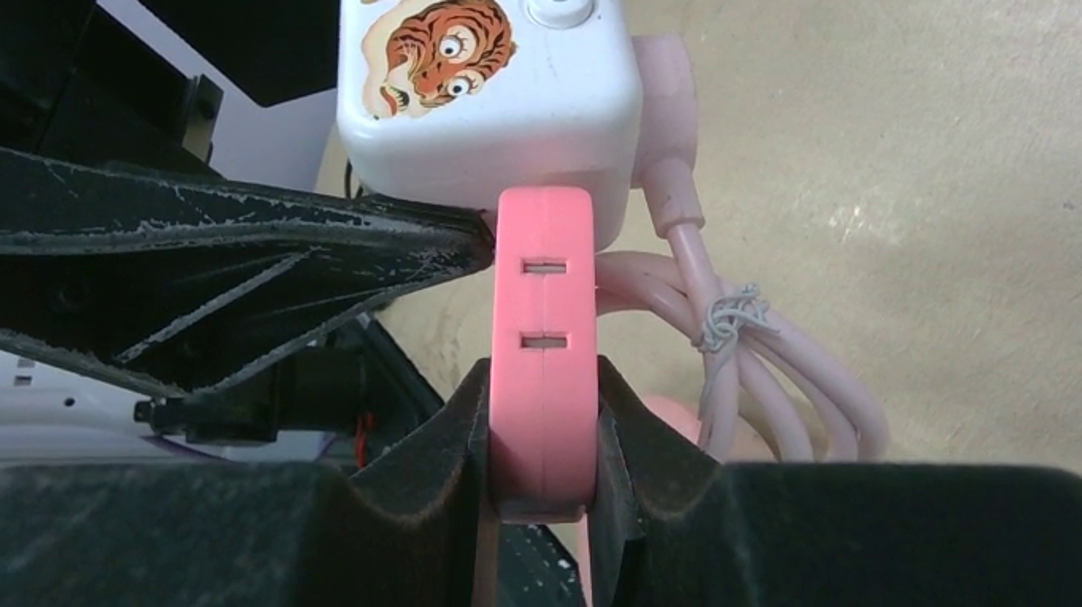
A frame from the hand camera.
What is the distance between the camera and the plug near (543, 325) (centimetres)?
Roughly 11 cm from the viewpoint.
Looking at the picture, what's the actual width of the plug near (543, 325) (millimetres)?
16 mm wide.
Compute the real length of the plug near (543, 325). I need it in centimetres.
Around 5 cm long.
